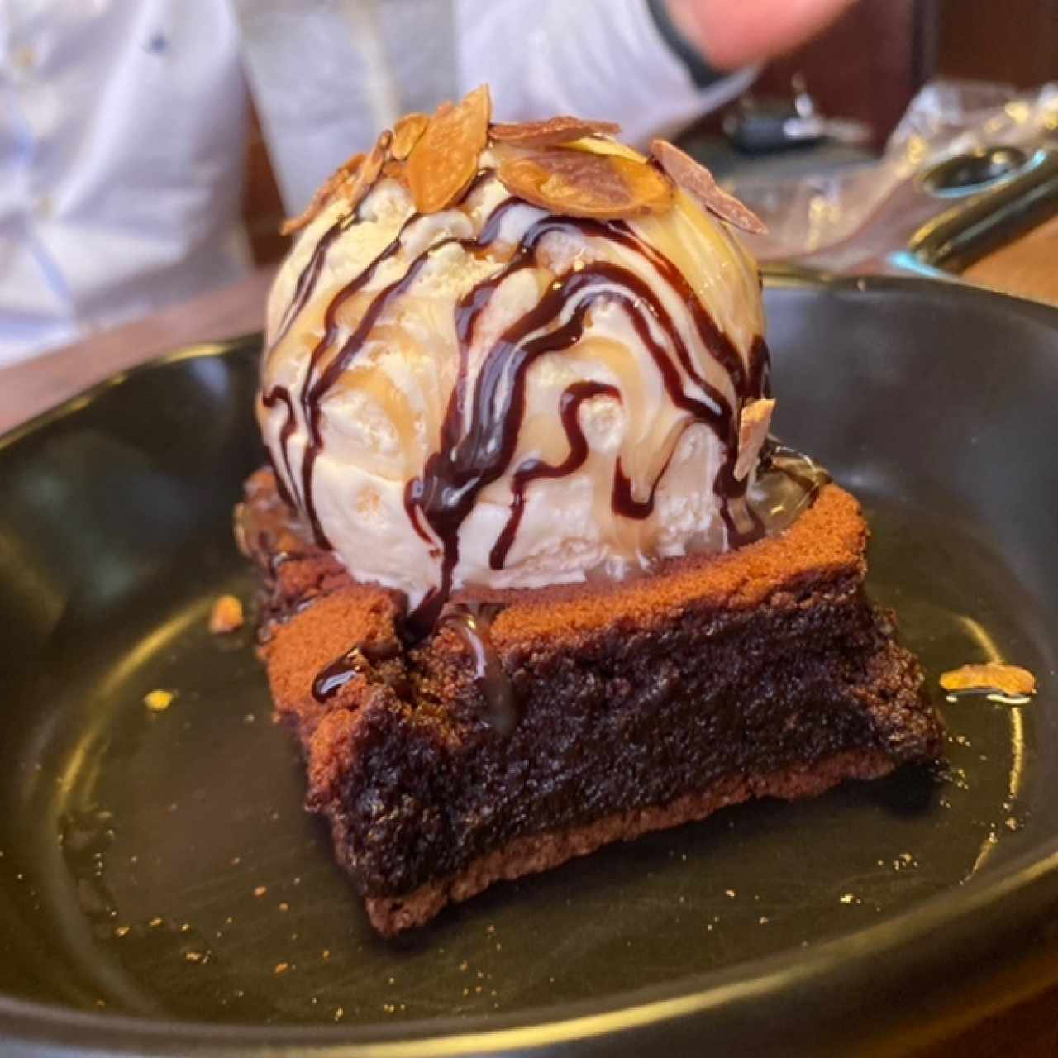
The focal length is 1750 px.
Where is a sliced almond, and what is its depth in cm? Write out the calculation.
Location: (586, 184)
Opposite edges: (498, 173), (671, 195)
Span in pixels = √((671 - 498)² + (195 - 173)²) = 174 px
True span ≈ 2.1 cm
Distance = focal length · true span / span in pixels = 1750 · 2.1 / 174 = 21.1 cm
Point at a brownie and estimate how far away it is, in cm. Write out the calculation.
Location: (575, 703)
Opposite edges: (279, 720), (919, 667)
Span in pixels = √((919 - 279)² + (720 - 667)²) = 642 px
True span ≈ 7.9 cm
Distance = focal length · true span / span in pixels = 1750 · 7.9 / 642 = 21.5 cm
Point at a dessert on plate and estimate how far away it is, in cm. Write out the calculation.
Location: (548, 520)
Opposite edges: (446, 107), (624, 837)
Span in pixels = √((624 - 446)² + (837 - 107)²) = 751 px
True span ≈ 9.2 cm
Distance = focal length · true span / span in pixels = 1750 · 9.2 / 751 = 21.4 cm
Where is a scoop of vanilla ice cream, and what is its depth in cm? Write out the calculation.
Location: (426, 388)
Opposite edges: (261, 392), (748, 366)
Span in pixels = √((748 - 261)² + (392 - 366)²) = 488 px
True span ≈ 6.0 cm
Distance = focal length · true span / span in pixels = 1750 · 6.0 / 488 = 21.5 cm
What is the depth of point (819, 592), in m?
0.21
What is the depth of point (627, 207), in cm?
21.1
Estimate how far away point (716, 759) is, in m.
0.22
